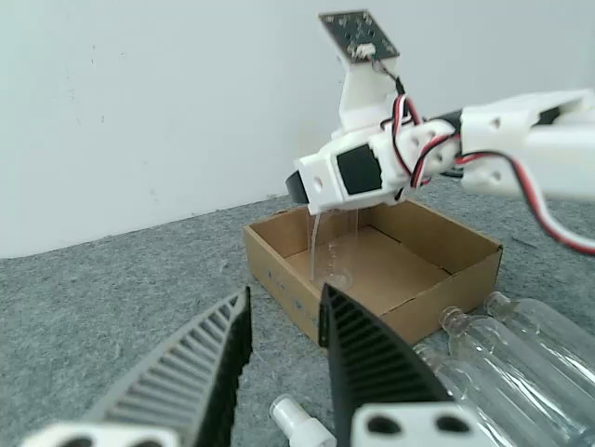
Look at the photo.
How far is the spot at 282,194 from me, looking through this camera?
543 mm.
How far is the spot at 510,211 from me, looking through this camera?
487 mm.
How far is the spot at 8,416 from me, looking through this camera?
276 mm.
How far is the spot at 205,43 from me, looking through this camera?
424 mm.
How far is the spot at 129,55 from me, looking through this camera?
401 mm.
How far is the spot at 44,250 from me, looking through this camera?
450 mm.
